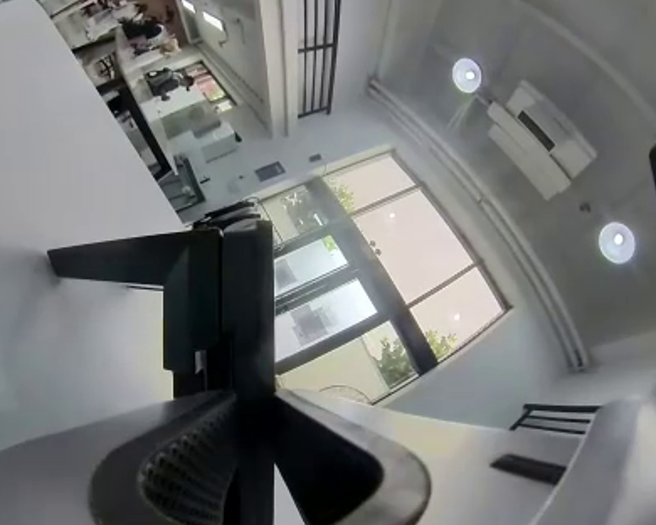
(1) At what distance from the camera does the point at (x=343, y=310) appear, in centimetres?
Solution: ~373.4 centimetres.
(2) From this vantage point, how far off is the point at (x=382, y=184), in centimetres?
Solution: ~473.2 centimetres.
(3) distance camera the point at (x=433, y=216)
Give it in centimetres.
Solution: ~463.6 centimetres.
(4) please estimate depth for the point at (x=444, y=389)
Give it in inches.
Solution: ~127.5 inches.
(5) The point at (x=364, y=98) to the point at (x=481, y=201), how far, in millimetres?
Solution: ~3184 millimetres.
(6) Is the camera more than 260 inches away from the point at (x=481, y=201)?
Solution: No.
